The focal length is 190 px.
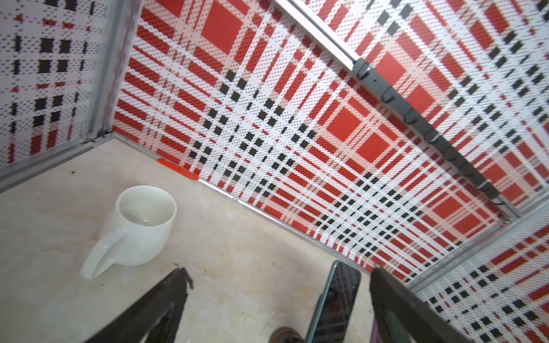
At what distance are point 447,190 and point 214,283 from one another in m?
0.731

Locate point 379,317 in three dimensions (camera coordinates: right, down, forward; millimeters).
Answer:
(46, 63, 87)

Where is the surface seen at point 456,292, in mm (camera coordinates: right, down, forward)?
(656, 420, 702)

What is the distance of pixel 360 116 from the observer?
0.513 meters

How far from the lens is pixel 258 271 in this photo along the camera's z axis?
43.7 cm

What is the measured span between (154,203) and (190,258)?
12.0cm

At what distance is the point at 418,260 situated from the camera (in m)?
0.766

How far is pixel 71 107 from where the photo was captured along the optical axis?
1.335 feet

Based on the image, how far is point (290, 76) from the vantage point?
0.464 m

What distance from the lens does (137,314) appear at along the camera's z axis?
65mm

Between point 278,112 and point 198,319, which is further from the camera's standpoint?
point 278,112

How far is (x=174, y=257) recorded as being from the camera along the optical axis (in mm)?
349

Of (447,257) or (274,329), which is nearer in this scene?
(274,329)

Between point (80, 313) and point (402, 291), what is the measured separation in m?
0.356

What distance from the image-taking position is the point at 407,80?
0.468 metres

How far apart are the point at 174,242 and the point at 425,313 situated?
402 mm

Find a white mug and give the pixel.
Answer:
[142, 222]

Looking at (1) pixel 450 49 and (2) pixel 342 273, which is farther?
(1) pixel 450 49
